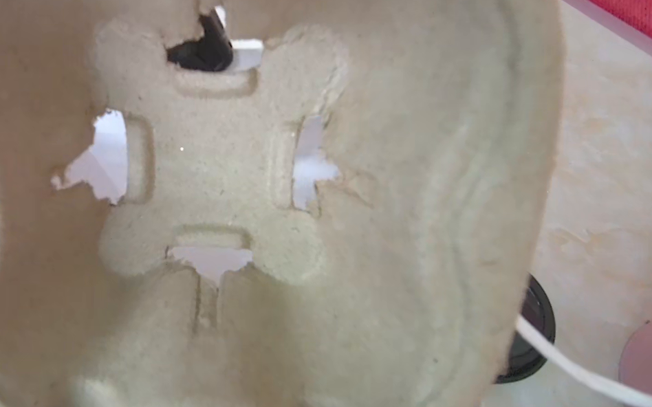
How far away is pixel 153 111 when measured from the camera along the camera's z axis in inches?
4.02

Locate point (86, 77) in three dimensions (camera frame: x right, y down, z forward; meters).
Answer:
(-0.055, -0.027, 0.096)

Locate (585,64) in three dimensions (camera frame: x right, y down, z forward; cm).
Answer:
(21.8, -11.5, 49.1)

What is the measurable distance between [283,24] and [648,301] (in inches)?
16.58

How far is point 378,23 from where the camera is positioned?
8.9cm

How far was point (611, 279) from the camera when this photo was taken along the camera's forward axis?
429mm

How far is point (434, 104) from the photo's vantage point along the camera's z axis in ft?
0.29

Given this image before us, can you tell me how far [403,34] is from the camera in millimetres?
86

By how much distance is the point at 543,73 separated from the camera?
76 mm

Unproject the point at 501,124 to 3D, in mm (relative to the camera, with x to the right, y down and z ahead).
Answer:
(24, -11, 79)

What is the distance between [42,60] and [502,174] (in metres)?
0.08

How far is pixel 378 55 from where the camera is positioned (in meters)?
0.09

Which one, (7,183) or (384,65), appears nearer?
(7,183)

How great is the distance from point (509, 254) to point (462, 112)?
2.2 centimetres

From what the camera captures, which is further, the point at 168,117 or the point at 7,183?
the point at 168,117

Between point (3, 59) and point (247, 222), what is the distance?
67 millimetres

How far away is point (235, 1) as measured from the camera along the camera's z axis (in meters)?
0.08

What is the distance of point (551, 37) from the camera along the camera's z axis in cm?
7.5

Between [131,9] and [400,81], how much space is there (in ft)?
0.18

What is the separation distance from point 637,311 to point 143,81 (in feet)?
1.40
